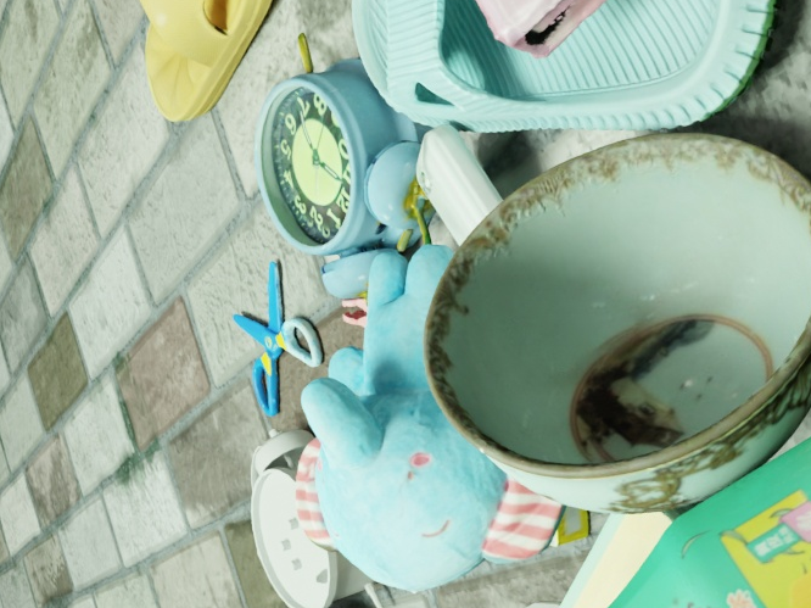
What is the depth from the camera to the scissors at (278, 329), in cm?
83.0
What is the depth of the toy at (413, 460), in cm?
57.6
